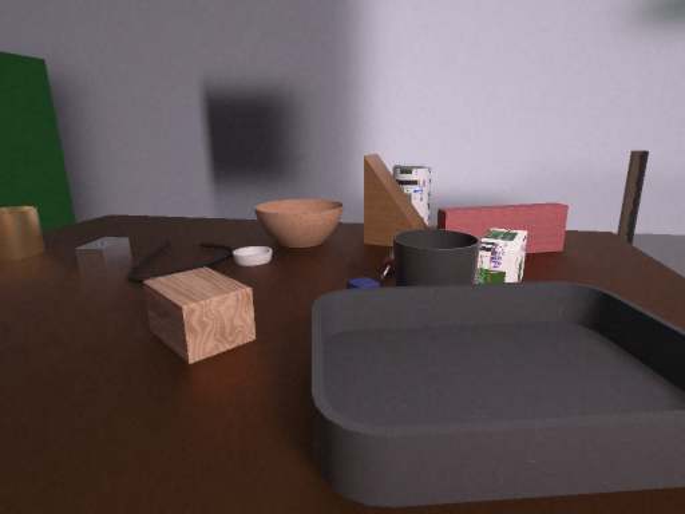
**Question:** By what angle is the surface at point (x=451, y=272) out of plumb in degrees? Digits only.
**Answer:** 3

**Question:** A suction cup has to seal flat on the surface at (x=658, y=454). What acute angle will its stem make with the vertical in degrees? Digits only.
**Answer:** 90

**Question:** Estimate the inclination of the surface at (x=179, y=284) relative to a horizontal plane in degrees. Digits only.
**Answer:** 0

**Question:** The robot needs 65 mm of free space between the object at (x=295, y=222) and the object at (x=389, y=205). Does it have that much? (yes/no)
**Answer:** no

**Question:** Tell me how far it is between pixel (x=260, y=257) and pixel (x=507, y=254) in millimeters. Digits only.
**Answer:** 326

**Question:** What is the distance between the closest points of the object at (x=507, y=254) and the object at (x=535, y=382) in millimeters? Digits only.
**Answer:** 48

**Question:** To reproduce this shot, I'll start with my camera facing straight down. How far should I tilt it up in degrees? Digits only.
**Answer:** 74

